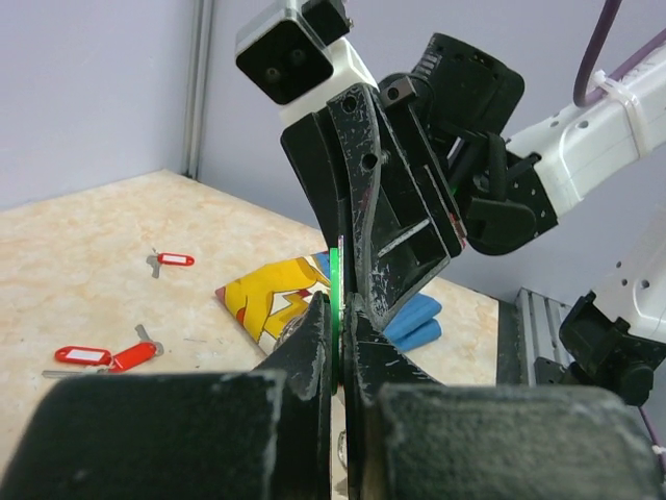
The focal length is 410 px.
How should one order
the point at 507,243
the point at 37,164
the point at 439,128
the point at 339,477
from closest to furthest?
the point at 339,477
the point at 439,128
the point at 507,243
the point at 37,164

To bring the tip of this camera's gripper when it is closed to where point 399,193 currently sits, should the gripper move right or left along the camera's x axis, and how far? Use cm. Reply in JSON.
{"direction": "right", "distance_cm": 2.9}

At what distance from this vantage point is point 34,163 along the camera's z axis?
1.931 ft

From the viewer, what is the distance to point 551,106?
0.63 metres

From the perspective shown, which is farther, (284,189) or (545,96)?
(284,189)

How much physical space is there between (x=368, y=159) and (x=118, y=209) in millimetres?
589

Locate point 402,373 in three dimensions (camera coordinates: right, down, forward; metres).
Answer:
(0.013, 0.024, 0.080)

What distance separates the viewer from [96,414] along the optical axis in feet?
0.11

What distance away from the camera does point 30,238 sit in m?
0.53

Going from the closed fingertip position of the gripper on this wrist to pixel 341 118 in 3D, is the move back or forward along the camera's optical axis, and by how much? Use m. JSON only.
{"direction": "forward", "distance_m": 0.047}

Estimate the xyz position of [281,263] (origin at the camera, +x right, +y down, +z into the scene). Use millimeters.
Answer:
(-77, 17, 553)

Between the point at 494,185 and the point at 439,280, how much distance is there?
456 millimetres

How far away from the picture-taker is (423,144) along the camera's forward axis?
8.22 inches

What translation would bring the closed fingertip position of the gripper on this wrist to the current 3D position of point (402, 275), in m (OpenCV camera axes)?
(0.028, -0.008, 0.036)

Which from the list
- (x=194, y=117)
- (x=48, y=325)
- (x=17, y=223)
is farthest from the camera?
(x=194, y=117)

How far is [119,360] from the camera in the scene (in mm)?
387

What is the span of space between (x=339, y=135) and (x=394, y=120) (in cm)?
3.3

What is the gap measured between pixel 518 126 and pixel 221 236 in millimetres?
515

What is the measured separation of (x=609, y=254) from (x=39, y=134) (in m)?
0.91

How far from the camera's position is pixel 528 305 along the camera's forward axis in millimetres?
696

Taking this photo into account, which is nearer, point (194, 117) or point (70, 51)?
point (70, 51)

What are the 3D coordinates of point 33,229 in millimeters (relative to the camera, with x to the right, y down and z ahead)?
(-414, -28, 546)

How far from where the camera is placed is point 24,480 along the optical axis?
0.03m

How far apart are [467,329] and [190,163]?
666 mm

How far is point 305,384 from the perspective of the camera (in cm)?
7.2

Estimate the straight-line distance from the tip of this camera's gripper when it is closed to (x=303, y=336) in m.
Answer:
0.05

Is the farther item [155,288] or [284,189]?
[284,189]
